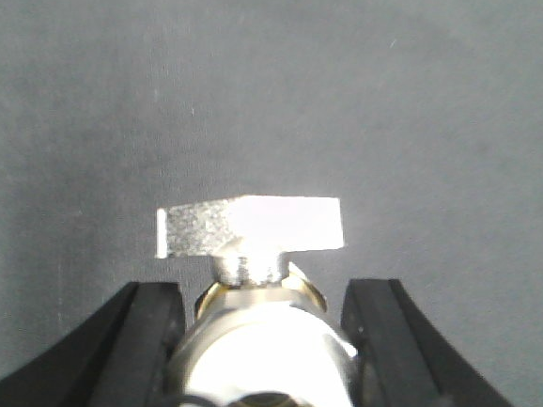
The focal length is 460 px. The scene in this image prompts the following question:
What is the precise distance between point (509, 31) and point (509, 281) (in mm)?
254

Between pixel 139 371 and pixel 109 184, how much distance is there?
35.0cm

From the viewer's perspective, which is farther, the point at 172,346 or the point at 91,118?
the point at 91,118

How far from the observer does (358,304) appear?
100 mm

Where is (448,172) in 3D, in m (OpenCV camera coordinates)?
(0.163, -0.029, 0.434)

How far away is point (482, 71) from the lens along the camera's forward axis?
1.520ft

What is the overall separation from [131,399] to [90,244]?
34.3cm

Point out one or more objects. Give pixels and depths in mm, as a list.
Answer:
- valve (267, 349): 89 mm

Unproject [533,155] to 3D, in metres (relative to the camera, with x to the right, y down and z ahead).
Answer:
(0.244, -0.045, 0.444)

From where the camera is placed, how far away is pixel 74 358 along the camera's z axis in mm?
80

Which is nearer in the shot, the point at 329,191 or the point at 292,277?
the point at 292,277

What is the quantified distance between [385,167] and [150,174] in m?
0.214

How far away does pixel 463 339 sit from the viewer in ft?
1.310

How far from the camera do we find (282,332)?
91 mm

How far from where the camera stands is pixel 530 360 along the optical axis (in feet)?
1.311

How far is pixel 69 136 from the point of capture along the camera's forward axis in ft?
1.357

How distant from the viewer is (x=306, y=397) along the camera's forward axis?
89 mm

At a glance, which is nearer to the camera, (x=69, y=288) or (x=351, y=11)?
(x=69, y=288)
